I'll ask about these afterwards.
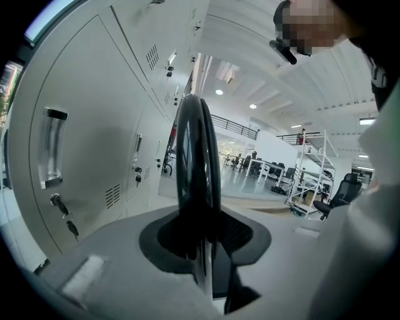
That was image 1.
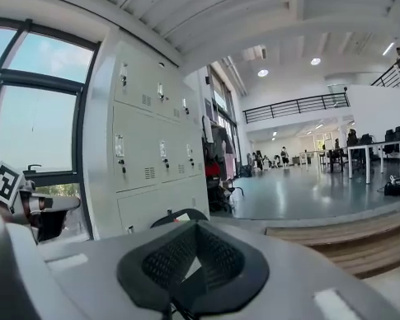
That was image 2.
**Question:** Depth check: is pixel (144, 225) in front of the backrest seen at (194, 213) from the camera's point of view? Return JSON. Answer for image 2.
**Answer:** {"answer": true}

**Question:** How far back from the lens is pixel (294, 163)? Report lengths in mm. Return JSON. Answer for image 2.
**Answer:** {"answer_mm": 5365}

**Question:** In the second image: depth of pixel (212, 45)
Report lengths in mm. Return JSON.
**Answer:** {"answer_mm": 1468}

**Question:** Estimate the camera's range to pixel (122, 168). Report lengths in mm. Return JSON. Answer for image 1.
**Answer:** {"answer_mm": 251}

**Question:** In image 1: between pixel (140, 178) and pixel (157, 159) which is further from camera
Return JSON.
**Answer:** {"answer": "pixel (157, 159)"}

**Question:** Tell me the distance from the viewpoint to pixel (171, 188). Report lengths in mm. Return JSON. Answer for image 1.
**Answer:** {"answer_mm": 1342}

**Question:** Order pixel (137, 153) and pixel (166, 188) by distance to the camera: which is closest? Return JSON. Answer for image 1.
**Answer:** {"answer": "pixel (137, 153)"}

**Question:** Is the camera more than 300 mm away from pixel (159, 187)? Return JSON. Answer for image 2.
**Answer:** {"answer": true}

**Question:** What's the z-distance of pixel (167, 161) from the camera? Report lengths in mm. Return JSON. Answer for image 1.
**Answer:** {"answer_mm": 1537}

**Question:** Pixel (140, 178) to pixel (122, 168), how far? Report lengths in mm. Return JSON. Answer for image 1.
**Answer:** {"answer_mm": 90}

